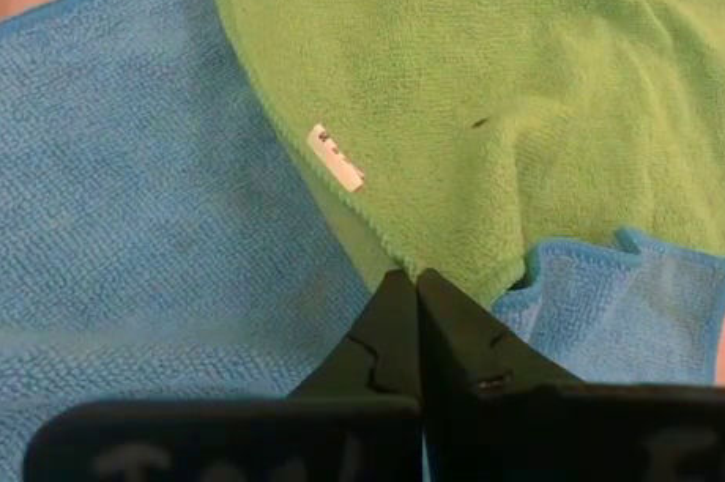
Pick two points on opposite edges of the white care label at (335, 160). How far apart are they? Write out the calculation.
Physical size ≈ 2.5 cm
Opposite edges: (311, 131), (359, 187)
Size in the image = sqrt((359 - 311)^2 + (187 - 131)^2) = 74 px
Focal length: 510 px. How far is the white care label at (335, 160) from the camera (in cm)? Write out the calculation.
Depth = focal length * physical size / size in the image = 510 * 2.5 / 74 = 17.2 cm
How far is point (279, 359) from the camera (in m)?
0.150
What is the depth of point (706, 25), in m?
0.256
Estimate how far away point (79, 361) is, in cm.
13.4
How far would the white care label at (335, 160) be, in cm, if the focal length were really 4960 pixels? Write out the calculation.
Depth = focal length * physical size / size in the image = 4960 * 2.5 / 74 = 167.6 cm
